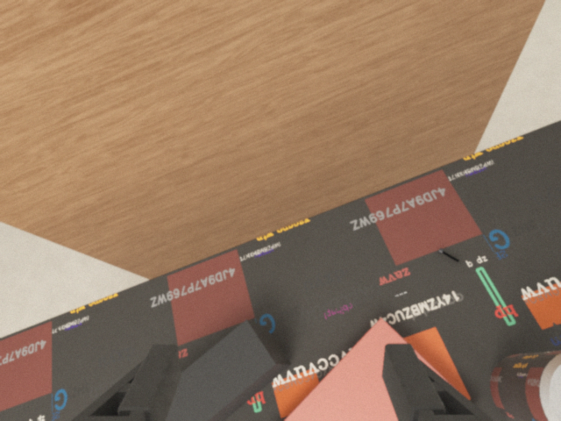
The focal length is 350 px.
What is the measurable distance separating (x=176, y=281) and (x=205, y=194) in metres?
0.38

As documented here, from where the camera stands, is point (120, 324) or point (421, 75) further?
point (421, 75)

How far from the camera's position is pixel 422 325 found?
373 millimetres

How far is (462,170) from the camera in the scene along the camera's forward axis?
1.407 ft

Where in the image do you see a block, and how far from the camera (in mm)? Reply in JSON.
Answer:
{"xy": [228, 374], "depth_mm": 333}

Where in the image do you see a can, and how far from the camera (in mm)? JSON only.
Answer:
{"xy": [529, 387], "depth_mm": 251}

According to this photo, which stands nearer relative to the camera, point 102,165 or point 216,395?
point 216,395

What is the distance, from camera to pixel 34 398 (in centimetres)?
44.4

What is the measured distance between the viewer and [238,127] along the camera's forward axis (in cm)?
65.6

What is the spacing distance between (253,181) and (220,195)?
0.09m

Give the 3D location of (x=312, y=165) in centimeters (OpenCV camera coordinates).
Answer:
(7.6, -10.8, 84.2)

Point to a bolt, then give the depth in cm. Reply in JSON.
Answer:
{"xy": [447, 254], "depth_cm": 39.1}

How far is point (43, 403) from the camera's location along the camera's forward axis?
43.9 centimetres

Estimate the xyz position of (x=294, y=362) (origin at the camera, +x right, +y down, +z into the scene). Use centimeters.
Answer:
(1.5, 16.7, 38.8)

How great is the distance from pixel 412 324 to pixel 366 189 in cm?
69.8

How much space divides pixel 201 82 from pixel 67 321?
0.39m

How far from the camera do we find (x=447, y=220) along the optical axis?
41.0 centimetres

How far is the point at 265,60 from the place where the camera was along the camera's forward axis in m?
0.55

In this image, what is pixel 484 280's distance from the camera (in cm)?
37.6

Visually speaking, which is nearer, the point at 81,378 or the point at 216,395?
the point at 216,395
